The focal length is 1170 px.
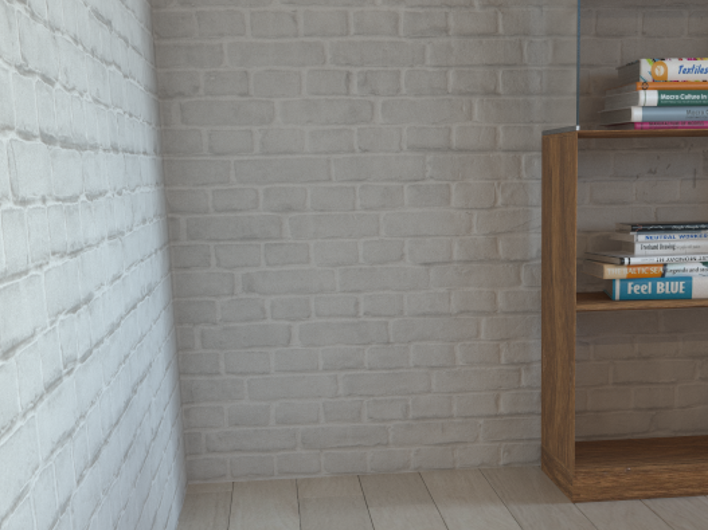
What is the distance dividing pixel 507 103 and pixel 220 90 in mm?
761

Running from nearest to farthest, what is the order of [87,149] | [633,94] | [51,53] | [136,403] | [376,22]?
[51,53]
[87,149]
[136,403]
[633,94]
[376,22]

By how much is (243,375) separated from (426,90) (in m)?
0.91

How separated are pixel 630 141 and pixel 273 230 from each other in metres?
1.01

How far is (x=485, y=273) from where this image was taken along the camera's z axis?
10.8 feet

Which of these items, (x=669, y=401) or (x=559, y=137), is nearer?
(x=559, y=137)

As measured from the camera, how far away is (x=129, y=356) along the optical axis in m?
2.20

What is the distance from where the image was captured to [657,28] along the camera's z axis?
129 inches

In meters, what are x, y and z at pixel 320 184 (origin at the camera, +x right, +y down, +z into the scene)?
(-0.09, -0.21, 3.25)

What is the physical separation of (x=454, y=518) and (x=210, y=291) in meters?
0.93

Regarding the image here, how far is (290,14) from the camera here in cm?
322

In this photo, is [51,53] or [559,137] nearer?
[51,53]

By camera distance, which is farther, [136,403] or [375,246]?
[375,246]

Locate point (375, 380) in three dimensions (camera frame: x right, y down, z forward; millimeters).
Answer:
(60, 324, 3302)

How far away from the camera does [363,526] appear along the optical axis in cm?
281

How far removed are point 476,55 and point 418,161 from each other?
31cm

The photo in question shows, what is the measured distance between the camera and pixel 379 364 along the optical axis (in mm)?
3299

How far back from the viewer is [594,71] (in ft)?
10.8

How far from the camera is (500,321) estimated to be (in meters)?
3.31

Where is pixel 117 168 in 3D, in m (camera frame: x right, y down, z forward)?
(-0.43, -0.17, 2.24)

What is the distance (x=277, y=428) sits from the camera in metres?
3.29

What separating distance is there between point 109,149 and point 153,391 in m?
0.63

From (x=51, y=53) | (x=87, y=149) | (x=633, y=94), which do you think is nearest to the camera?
(x=51, y=53)
